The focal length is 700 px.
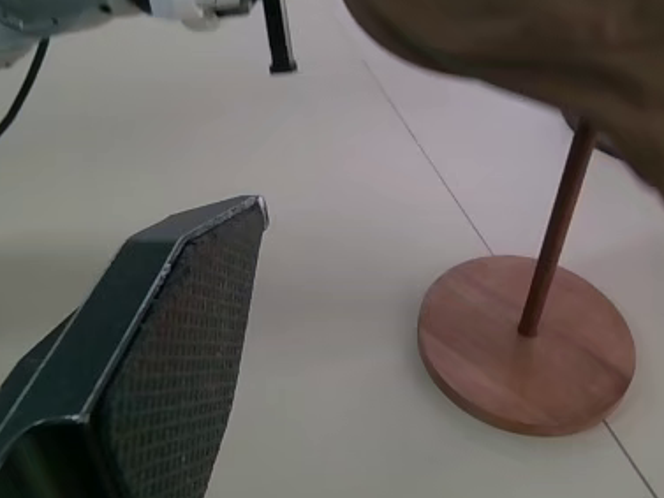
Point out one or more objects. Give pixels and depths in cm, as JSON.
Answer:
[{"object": "cap", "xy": [610, 29], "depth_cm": 24.9}]

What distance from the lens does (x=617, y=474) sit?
1.267 feet

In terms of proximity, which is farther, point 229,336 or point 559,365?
point 559,365

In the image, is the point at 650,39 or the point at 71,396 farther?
the point at 650,39

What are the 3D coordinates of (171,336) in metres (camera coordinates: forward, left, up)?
(0.073, 0.016, -0.009)

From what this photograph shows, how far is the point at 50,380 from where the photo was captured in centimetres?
6.5

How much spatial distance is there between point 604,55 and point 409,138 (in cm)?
37.9

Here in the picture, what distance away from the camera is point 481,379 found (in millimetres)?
424

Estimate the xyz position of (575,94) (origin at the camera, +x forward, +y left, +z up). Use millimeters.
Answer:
(261, -96, 61)

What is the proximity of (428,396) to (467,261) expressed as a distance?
0.417 feet

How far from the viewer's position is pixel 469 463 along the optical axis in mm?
390

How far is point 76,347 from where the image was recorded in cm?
6.7

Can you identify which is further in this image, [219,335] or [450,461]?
[450,461]

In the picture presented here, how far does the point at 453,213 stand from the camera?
0.55m

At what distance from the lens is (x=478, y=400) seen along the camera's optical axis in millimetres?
412

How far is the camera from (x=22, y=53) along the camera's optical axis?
33.9 centimetres

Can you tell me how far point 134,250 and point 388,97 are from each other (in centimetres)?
62.6
